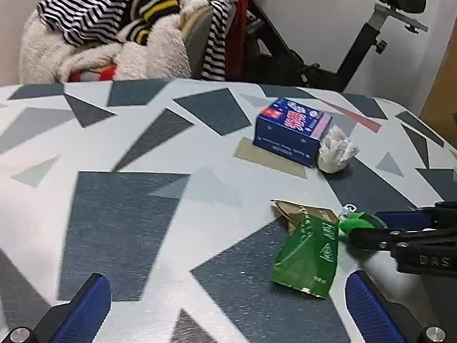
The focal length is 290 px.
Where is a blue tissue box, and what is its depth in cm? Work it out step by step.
Location: (289, 128)
Edges: (257, 118), (320, 140)
Size in pixels = sqrt((320 - 257)^2 + (140 - 118)^2) = 67 px
Actual size ≈ 7.8 cm
Distance from the camera = focal length * actual size / size in pixels = 290 * 7.8 / 67 = 33.8 cm
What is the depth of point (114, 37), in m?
0.671
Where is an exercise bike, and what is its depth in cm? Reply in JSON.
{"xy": [266, 66], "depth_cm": 106.4}
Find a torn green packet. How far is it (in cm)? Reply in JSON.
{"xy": [308, 259], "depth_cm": 20.5}
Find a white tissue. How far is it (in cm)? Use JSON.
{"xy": [336, 150], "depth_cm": 30.7}
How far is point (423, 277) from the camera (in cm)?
22.7
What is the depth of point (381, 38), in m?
0.985
